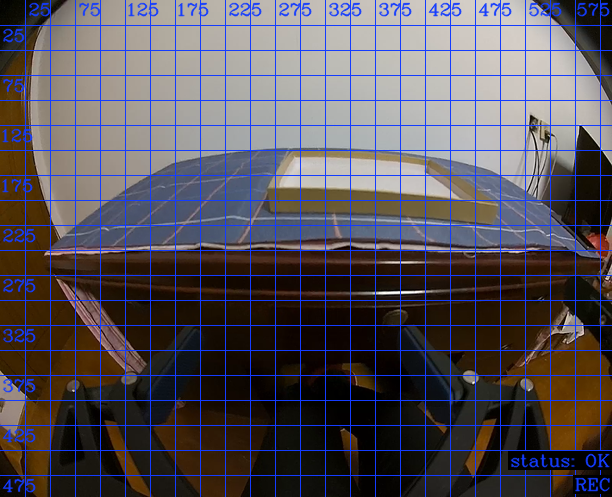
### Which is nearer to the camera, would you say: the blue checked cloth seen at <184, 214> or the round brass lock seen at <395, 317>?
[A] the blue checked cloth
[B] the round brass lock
B

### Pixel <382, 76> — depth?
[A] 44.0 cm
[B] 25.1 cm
A

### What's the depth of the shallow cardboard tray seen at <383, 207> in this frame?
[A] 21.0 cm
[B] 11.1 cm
A

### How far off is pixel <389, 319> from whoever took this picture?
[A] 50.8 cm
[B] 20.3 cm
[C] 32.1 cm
B

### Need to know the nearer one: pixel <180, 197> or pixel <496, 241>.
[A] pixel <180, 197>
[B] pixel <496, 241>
B

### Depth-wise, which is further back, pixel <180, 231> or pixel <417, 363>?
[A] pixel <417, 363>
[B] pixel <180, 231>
B

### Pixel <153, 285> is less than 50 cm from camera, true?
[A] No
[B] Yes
B

